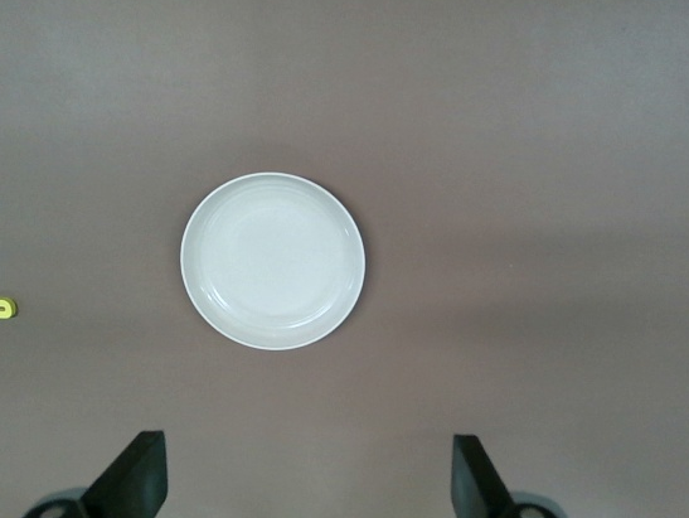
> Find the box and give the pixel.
Can't see any box.
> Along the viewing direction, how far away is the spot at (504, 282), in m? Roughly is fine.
Roughly 0.56m.
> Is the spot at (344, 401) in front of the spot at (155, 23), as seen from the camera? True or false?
False.
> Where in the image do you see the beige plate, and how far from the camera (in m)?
(273, 260), 0.55m
